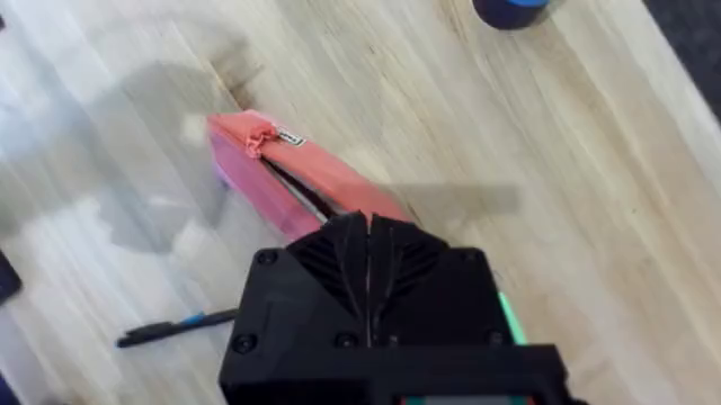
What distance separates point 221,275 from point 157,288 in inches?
2.69

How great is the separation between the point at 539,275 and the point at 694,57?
0.33 metres

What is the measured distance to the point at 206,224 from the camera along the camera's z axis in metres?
0.43

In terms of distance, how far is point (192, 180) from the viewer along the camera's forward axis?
1.399 feet

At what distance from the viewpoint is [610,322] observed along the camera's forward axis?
432 mm

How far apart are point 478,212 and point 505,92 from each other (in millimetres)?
127

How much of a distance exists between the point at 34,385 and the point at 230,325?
214mm

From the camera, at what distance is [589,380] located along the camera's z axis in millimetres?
433

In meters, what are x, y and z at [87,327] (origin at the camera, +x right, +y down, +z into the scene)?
(-0.290, 0.137, 0.428)

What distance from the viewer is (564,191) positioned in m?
0.43

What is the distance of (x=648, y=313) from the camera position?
1.418 feet

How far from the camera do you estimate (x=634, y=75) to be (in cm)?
42.7

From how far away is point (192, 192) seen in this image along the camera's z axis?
42.7cm

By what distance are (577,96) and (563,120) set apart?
29mm

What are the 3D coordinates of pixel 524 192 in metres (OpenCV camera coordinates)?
(0.165, -0.004, 0.428)

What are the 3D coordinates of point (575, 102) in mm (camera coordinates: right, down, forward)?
(217, -97, 427)

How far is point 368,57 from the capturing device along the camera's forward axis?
42.5cm

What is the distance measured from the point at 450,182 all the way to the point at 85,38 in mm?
404
